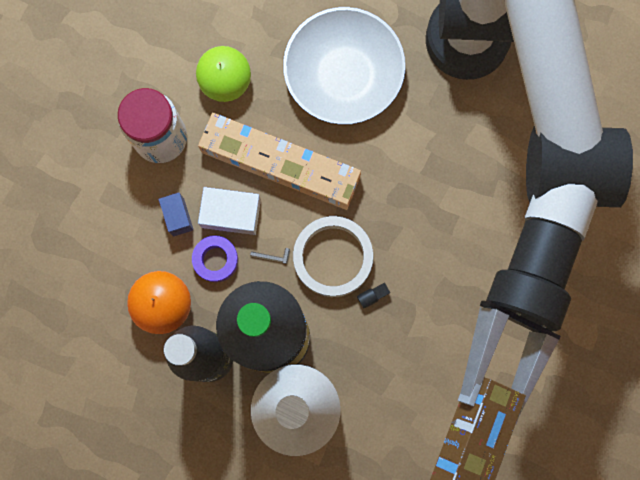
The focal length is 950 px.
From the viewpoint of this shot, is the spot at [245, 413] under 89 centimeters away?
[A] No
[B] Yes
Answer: A
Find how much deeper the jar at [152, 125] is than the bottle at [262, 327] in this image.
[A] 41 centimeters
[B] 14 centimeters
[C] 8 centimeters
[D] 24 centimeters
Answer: D
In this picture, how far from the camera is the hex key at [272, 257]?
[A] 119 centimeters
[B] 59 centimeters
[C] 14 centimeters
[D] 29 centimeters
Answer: A
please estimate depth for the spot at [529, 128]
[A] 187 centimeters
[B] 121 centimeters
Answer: B
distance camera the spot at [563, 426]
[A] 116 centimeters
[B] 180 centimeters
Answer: A
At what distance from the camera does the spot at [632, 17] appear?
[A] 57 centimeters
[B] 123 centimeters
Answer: B
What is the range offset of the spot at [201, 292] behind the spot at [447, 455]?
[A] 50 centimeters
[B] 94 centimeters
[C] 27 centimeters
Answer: C
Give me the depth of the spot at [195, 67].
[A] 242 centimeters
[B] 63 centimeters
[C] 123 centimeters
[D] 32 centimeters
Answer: C
